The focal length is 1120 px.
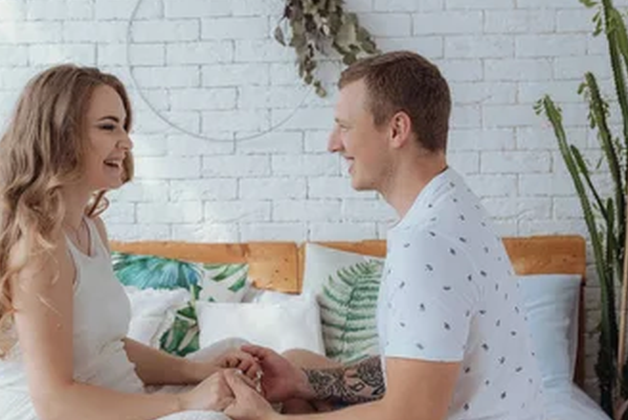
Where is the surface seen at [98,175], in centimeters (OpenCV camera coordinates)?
(-47, -8, 244)

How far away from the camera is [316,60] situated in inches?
153

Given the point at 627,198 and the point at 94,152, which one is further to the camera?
the point at 627,198

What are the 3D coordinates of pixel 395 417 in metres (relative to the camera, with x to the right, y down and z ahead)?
(0.15, 0.38, 2.05)

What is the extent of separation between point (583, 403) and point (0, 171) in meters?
1.92

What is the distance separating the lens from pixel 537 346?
356 centimetres

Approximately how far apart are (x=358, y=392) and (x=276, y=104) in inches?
63.6

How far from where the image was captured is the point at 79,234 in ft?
7.96

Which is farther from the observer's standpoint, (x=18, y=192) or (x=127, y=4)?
(x=127, y=4)

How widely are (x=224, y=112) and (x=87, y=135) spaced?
1528mm

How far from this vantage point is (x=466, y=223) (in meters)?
2.13

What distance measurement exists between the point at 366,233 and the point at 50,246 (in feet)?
6.19

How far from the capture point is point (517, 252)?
12.5 feet

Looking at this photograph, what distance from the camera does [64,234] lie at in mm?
2297

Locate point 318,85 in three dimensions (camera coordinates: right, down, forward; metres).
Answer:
(0.02, -0.43, 3.84)

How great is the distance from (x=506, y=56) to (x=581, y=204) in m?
0.56

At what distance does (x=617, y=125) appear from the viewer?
3.88 m

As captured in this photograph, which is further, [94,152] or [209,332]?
[209,332]

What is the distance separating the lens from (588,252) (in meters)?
4.00

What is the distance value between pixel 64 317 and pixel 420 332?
718 millimetres

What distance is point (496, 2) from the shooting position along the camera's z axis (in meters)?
3.87
